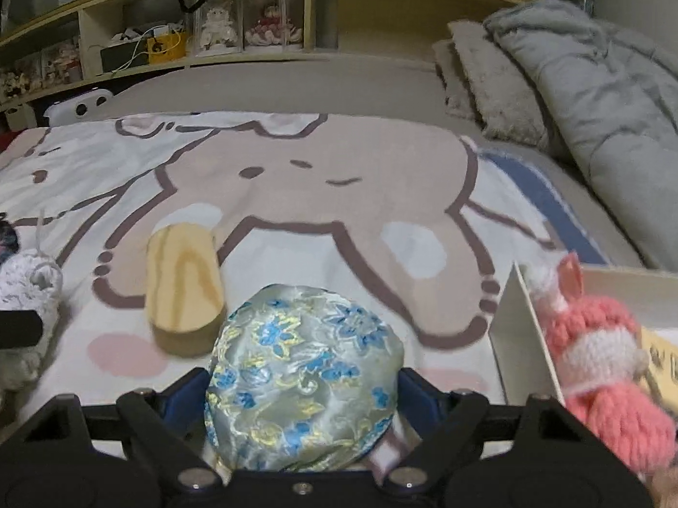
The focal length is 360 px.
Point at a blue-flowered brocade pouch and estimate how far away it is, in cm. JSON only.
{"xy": [302, 394], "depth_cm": 11.6}
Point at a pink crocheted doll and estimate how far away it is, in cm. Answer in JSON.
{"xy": [592, 333], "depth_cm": 12.7}
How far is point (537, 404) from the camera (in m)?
0.076
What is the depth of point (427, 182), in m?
0.305
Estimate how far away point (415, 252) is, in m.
0.236
